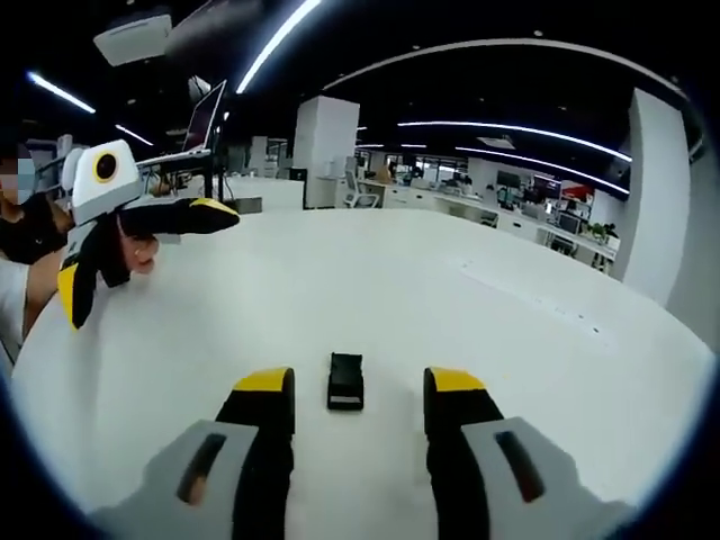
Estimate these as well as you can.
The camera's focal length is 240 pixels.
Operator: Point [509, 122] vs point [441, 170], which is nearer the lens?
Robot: Pretty sure it's point [509, 122].
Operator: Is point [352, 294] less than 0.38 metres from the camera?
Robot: yes
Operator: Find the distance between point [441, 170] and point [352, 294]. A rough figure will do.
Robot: Looks like 5.7 metres.
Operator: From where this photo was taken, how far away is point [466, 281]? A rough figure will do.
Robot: It's about 0.3 metres away.
